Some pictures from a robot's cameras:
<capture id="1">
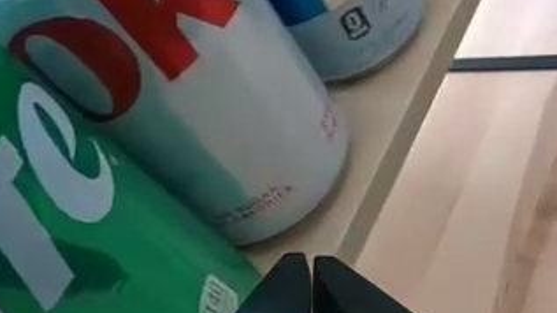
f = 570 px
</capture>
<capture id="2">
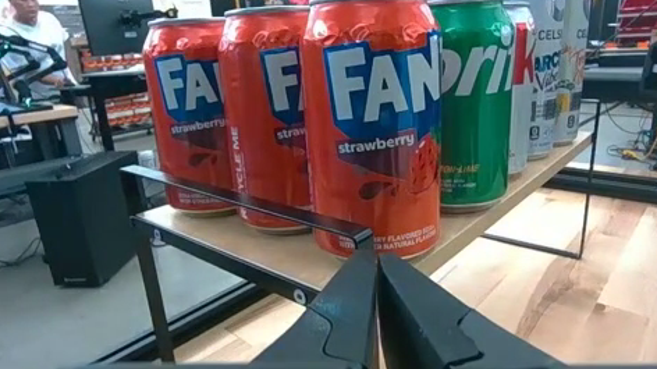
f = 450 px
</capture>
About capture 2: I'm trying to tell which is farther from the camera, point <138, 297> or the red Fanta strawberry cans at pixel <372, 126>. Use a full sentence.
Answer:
When point <138, 297> and the red Fanta strawberry cans at pixel <372, 126> are compared by camera distance, the farther is point <138, 297>.
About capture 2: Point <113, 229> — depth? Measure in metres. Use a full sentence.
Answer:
The camera is separated from point <113, 229> by 2.330 metres.
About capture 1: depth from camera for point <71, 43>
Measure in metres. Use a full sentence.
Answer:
The image puts point <71, 43> at a depth of 0.126 metres.
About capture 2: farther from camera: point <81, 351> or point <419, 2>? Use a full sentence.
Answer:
For point <81, 351> versus point <419, 2>, the deeper object is point <81, 351>.
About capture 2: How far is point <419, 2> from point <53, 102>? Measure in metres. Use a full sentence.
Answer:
The real-world distance between point <419, 2> and point <53, 102> is approximately 2.940 metres.
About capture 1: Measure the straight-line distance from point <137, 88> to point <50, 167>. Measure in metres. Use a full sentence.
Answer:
Point <50, 167> lies at a distance from point <137, 88> of about 0.038 metres.
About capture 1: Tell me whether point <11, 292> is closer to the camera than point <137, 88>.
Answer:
yes
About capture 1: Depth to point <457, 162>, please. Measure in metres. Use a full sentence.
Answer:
The depth at point <457, 162> is 0.354 metres.
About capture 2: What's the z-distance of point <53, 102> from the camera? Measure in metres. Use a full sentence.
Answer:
The depth at point <53, 102> is 2.607 metres.
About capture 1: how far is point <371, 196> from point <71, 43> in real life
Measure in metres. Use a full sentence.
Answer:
The segment joining point <71, 43> and point <371, 196> has a length of 0.101 metres.
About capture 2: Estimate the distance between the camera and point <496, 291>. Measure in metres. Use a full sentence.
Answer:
By my estimate, point <496, 291> is 0.454 metres from the camera.
